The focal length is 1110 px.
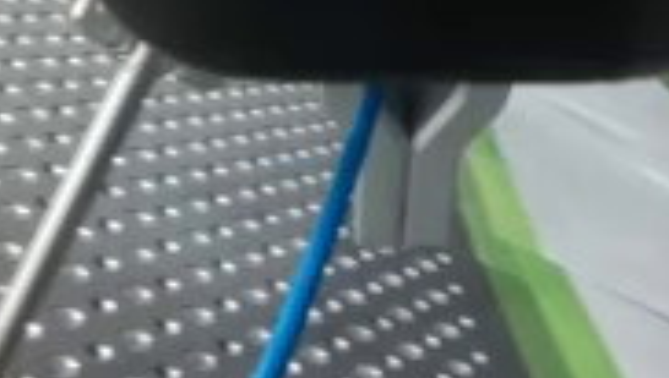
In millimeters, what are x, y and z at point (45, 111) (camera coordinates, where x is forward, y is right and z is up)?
(389, -101, 27)

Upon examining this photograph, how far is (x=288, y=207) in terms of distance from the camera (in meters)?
0.422

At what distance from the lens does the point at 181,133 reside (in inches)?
16.78

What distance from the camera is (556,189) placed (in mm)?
594

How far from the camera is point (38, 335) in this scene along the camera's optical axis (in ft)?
0.976

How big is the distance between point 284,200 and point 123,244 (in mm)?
89

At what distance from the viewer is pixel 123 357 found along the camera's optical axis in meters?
0.305

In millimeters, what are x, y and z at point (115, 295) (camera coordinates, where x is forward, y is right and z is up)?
(326, -64, -31)

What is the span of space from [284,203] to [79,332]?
0.131m

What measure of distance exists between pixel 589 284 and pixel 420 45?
43.4 centimetres

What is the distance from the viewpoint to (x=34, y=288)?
0.249 meters

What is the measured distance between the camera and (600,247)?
0.559m

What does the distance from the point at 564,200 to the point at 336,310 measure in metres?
0.241

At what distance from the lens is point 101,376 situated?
0.968 ft

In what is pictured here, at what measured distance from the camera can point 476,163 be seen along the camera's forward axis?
1.822 ft

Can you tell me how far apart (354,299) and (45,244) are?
16.9 cm

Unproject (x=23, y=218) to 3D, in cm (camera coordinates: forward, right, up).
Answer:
(33.6, -9.4, -0.9)

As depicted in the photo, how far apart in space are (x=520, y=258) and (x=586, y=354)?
59 mm
